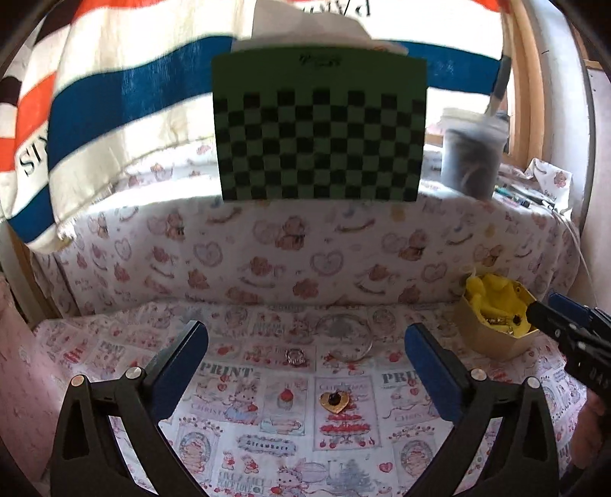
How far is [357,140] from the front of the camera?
0.163m

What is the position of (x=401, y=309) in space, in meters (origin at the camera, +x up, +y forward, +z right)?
(-0.067, 0.266, 0.120)

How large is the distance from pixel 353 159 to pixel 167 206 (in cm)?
19.4

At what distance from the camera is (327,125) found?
0.158 meters

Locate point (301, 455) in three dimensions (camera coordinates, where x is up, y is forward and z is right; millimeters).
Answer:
(-149, 128, -2)

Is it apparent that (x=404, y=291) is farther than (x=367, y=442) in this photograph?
Yes

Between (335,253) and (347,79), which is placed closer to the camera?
(347,79)

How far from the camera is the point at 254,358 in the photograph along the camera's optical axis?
0.688ft

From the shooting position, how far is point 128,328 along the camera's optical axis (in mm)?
240

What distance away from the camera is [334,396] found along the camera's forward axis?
0.573ft

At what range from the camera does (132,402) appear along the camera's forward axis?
47mm

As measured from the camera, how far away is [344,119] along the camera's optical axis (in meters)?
0.154

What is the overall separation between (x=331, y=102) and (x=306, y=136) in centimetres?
3.3

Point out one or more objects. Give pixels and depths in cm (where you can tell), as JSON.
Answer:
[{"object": "gold heart brooch", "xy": [336, 401], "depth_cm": 17.0}, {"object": "gold octagonal box", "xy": [493, 340], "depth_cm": 17.6}, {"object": "small silver ring", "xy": [296, 356]}, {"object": "green checkered box", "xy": [321, 130], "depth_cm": 16.0}, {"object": "striped cloth", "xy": [96, 96]}, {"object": "clear bangle", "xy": [346, 338]}]

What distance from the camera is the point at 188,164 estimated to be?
0.297m

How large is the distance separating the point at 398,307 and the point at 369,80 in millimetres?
248

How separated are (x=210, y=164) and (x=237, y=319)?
21.5 centimetres

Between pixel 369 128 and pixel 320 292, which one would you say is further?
pixel 320 292
